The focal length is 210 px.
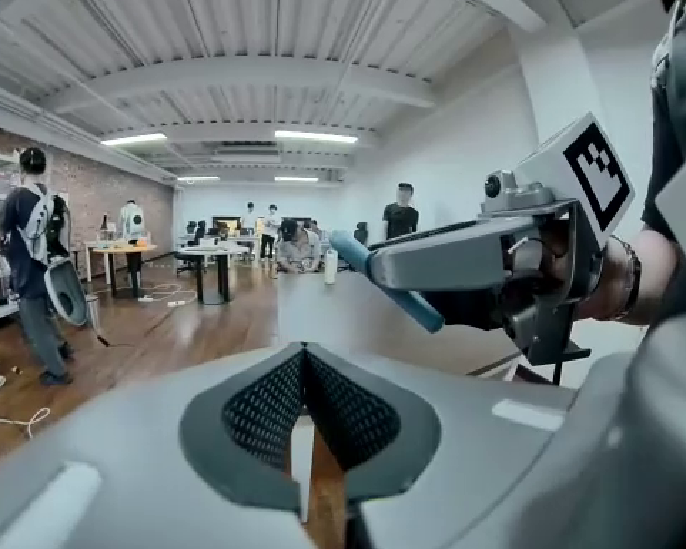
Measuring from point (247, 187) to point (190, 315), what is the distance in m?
3.909

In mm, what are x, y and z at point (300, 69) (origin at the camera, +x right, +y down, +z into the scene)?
(-369, -2177, 1647)

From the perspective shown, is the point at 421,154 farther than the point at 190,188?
No

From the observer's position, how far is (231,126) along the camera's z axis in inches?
116.67

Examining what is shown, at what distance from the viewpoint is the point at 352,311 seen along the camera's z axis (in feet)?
2.922

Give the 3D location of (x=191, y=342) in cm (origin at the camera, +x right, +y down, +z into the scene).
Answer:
(-143.0, 72.2, 177.0)

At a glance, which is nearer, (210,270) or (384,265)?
(384,265)

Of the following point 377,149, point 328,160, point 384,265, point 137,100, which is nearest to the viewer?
point 384,265

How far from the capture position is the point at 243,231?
200.25 inches

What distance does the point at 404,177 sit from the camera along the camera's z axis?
3277 millimetres

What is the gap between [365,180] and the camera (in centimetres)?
466.1

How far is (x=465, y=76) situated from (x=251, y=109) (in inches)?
121.35

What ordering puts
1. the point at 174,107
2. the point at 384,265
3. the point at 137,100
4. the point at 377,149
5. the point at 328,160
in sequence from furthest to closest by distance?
the point at 328,160 → the point at 377,149 → the point at 174,107 → the point at 137,100 → the point at 384,265

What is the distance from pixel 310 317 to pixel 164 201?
707.8 centimetres

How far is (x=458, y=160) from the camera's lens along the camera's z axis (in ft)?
7.229

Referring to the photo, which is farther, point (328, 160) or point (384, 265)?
point (328, 160)

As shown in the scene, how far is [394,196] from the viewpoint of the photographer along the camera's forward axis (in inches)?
143.90

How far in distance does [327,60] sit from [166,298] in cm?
389.6

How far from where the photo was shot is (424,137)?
263.8 centimetres

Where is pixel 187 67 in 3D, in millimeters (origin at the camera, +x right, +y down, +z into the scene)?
(-1581, -2186, 1266)

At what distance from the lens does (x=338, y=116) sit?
3.120m

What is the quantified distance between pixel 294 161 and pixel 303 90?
8.443 feet

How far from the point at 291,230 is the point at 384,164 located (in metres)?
2.715
